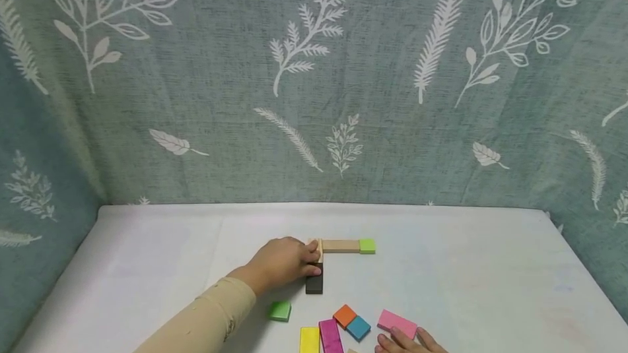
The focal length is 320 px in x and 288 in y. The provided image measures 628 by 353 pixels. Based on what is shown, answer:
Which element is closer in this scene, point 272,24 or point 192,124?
point 272,24

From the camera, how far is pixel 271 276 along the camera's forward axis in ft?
1.610

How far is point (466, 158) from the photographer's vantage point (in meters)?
0.652

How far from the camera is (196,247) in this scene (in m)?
0.652

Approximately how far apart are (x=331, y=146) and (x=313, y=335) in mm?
370

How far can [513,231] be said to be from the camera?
0.678 metres

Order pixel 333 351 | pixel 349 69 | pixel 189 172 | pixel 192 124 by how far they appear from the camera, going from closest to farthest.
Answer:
pixel 333 351, pixel 349 69, pixel 192 124, pixel 189 172

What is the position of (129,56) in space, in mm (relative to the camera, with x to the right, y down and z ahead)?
(-289, -209, 531)

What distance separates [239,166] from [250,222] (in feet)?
0.432

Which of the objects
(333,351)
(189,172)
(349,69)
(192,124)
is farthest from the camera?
(189,172)

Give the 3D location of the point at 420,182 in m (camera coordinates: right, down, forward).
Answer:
(0.236, 0.014, 0.692)

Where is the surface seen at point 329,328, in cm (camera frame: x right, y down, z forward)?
(2.6, 27.0, 51.2)

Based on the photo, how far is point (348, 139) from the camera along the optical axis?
628 mm

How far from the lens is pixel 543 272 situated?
59.4 cm

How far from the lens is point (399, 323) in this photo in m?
0.514

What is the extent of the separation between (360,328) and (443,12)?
0.573 m

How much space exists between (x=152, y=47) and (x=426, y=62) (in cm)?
44.3

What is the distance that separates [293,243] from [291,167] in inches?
7.54

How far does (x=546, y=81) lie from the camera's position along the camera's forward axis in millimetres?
553

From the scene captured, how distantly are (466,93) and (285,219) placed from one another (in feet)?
1.487

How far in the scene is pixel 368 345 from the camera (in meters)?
0.497

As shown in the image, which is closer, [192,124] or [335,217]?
[192,124]

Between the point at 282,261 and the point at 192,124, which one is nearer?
the point at 282,261
